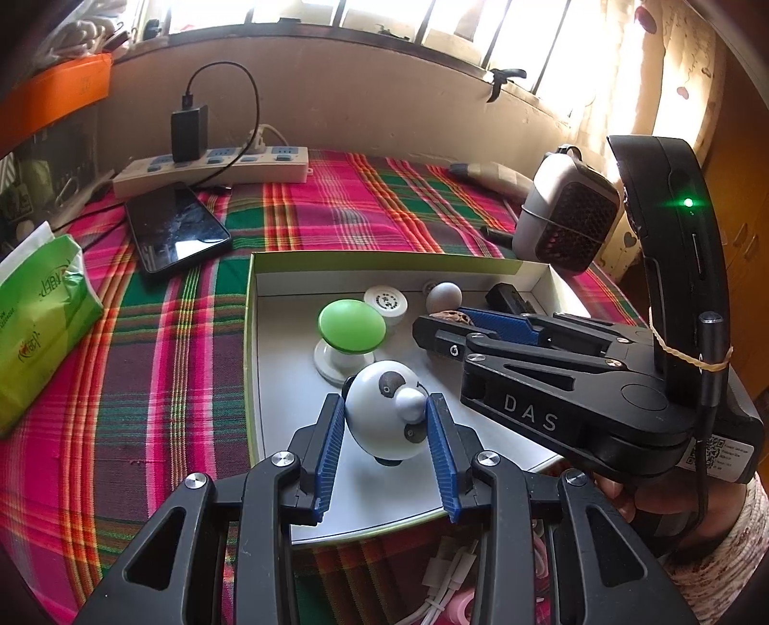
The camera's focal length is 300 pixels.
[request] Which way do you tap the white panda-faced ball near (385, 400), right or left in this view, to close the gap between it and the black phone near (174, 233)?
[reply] left
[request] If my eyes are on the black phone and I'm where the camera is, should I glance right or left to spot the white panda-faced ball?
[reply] right
